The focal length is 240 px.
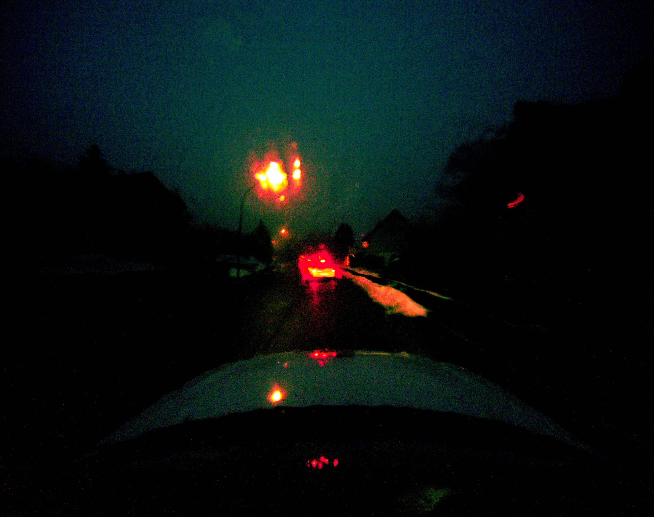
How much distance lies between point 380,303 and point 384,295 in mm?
607

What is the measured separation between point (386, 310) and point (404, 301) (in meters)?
0.60

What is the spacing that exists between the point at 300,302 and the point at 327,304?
1.09 m

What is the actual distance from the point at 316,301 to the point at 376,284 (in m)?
3.75

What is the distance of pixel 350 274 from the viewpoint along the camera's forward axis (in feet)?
63.6

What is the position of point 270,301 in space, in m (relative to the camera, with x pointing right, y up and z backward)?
(-2.12, -1.54, -8.57)

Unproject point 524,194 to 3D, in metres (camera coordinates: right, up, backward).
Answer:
(9.41, 3.02, -11.96)

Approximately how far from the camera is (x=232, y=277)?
58.8 feet

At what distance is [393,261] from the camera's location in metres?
15.0

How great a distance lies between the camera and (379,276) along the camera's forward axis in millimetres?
18136

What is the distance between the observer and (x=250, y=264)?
2892 centimetres

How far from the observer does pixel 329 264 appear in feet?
53.4

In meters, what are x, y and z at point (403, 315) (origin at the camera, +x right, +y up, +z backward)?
(1.94, -1.55, -6.62)

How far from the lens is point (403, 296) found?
743cm

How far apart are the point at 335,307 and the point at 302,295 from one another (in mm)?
3067

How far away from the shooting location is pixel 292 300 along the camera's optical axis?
8957 mm

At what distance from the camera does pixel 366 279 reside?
14035 mm
